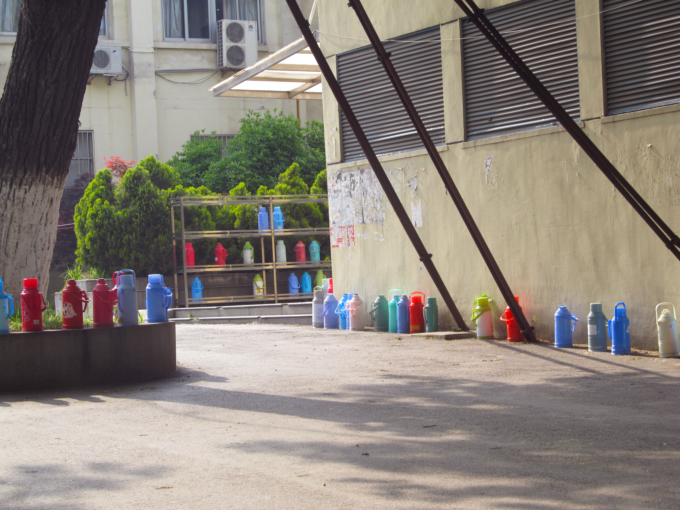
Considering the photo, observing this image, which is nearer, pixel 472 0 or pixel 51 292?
pixel 472 0

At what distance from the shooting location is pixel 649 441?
448cm

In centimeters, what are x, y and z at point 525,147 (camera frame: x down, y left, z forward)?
(-145, -250, 970)

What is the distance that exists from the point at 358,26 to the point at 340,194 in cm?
280

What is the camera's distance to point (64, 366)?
693 centimetres

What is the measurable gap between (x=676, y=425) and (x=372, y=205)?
7577 mm

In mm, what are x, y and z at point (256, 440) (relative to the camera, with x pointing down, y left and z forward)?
(1253, 567, 4871)

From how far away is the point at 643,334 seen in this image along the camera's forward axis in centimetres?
848

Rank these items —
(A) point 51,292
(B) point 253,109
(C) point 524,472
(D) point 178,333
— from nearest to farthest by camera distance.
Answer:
(C) point 524,472 < (D) point 178,333 < (A) point 51,292 < (B) point 253,109

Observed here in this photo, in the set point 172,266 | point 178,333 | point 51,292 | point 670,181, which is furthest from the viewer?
point 51,292

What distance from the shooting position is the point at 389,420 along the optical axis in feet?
17.5

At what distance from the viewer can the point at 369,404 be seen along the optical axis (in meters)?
5.93

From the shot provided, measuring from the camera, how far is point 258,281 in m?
16.7

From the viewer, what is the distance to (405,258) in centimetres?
1150

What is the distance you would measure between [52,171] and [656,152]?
6.83 metres

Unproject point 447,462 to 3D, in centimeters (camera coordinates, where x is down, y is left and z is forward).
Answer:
(121, -63, 418)

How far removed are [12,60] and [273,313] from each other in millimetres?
8431

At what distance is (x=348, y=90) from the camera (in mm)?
12180

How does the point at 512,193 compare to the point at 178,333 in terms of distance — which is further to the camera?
the point at 178,333

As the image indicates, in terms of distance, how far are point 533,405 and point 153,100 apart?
22.3 meters

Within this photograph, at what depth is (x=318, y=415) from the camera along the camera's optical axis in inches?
219

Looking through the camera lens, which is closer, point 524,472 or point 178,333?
point 524,472

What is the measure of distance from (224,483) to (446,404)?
244 centimetres
